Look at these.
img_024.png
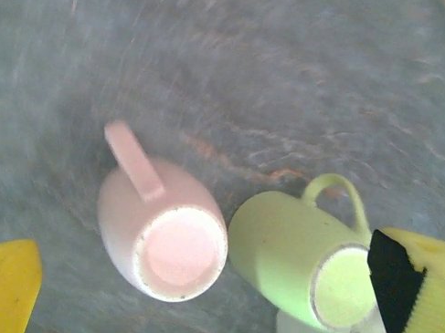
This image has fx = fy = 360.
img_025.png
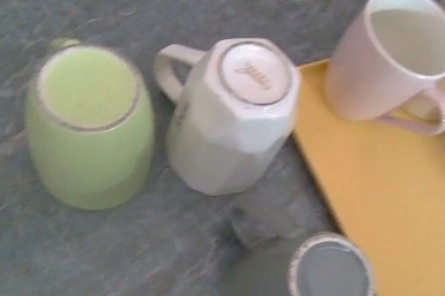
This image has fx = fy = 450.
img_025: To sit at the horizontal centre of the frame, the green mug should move right.
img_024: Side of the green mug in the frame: right.
